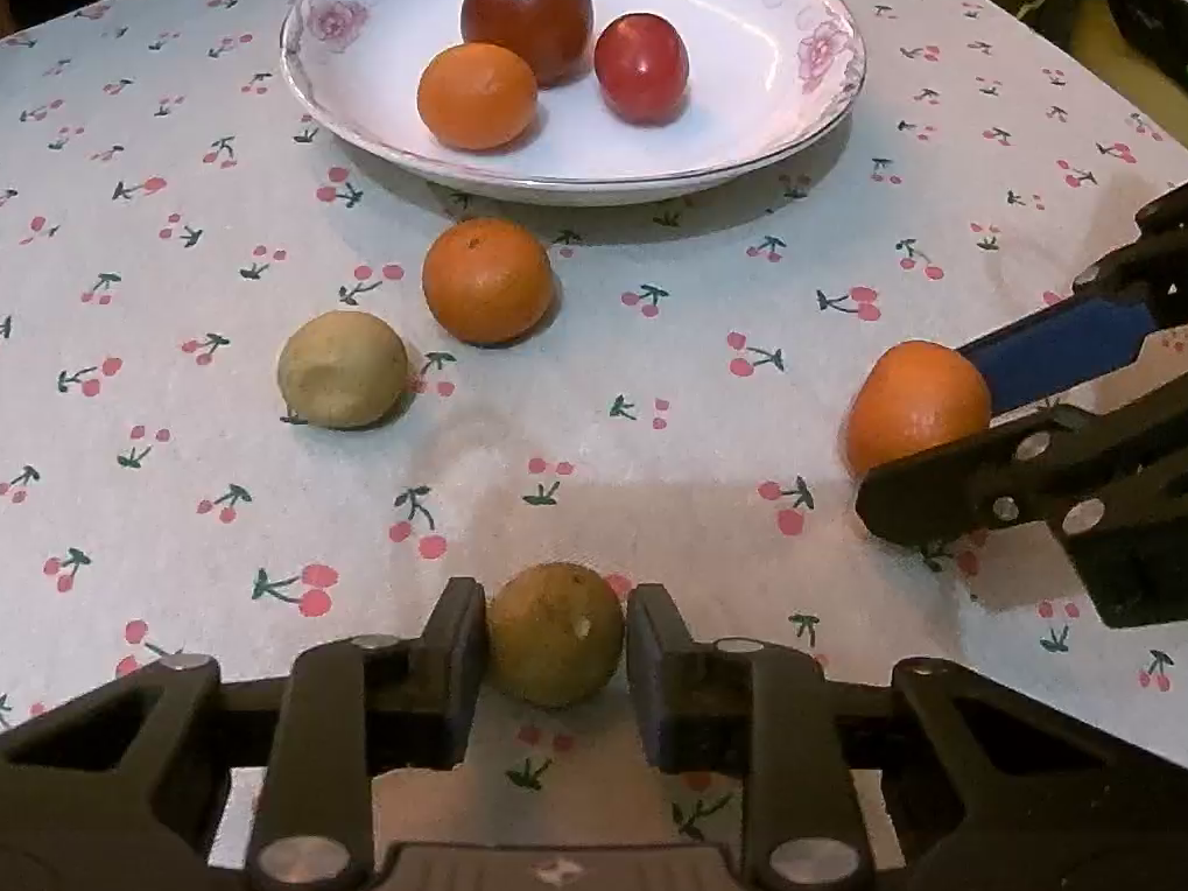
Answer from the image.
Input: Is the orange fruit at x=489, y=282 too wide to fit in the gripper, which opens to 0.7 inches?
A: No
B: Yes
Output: B
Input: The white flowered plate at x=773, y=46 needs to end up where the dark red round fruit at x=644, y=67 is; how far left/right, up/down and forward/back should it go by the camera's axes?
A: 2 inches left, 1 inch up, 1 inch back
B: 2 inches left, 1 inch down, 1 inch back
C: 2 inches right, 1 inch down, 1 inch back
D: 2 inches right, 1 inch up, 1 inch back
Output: B
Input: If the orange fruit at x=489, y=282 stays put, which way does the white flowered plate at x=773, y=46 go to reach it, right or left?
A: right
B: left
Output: B
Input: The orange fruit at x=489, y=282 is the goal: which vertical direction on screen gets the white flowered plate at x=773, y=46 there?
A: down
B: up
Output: A
